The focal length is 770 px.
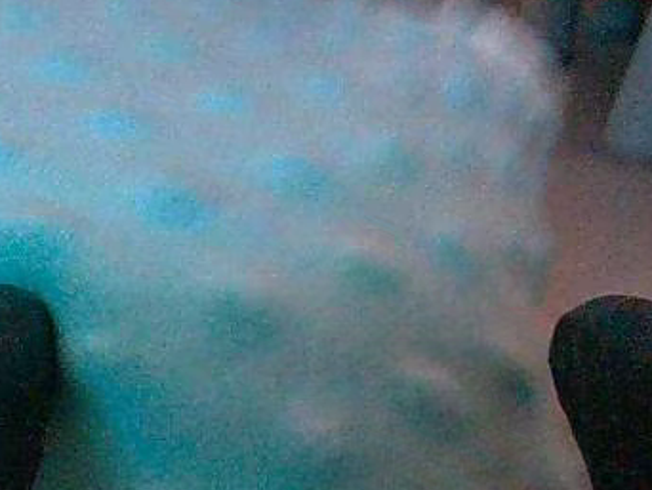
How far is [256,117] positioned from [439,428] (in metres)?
0.07

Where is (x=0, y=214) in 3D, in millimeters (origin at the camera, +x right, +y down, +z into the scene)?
(-44, -4, 102)

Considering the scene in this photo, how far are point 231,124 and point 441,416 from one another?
6.3cm

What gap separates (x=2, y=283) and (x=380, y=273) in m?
0.05

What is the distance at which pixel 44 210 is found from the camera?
104mm

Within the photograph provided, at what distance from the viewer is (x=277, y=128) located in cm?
13.8

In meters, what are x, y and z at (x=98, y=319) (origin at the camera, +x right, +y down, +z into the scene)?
(-0.029, 0.010, 0.097)

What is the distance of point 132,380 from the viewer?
9.4cm

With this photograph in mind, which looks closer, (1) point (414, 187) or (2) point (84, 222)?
(2) point (84, 222)

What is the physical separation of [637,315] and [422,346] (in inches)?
1.05

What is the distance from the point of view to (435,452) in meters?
0.10

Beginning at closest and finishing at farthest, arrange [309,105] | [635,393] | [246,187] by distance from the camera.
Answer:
[635,393] < [246,187] < [309,105]

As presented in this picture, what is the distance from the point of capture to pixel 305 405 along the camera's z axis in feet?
0.32

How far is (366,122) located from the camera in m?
0.15

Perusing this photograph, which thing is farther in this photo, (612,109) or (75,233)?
(612,109)

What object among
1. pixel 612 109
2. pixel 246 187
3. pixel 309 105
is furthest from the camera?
pixel 612 109

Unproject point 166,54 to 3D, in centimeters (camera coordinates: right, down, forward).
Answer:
(-3.3, -4.0, 16.1)

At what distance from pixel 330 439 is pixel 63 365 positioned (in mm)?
35

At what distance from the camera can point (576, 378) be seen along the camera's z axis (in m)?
0.10

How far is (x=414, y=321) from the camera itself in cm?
10.9

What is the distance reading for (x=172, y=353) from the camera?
3.78 inches

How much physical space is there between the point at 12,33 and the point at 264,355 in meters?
0.10

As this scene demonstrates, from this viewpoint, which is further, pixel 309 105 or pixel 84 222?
pixel 309 105
